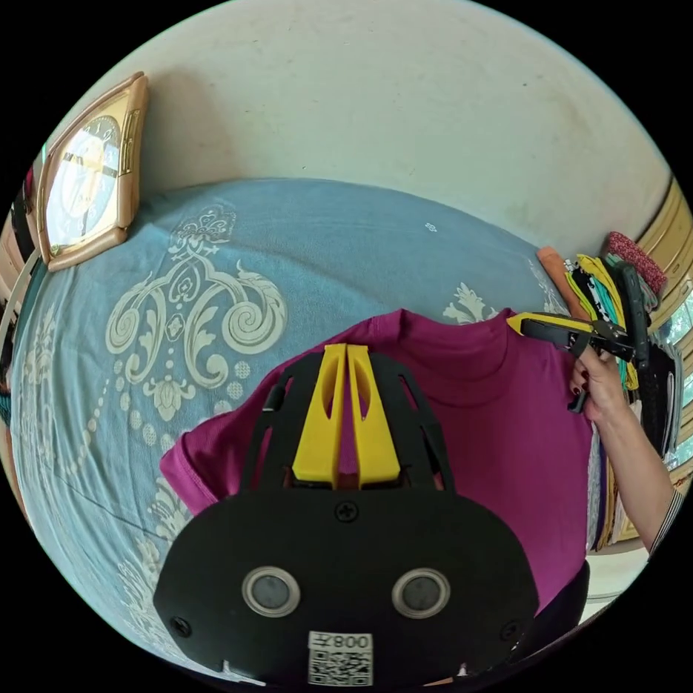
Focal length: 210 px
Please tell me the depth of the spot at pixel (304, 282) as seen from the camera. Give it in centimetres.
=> 28 centimeters
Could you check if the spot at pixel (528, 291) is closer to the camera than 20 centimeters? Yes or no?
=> no
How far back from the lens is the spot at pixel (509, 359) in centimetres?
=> 29 centimeters
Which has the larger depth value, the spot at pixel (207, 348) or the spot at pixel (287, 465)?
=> the spot at pixel (207, 348)
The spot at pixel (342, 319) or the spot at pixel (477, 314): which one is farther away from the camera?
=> the spot at pixel (477, 314)
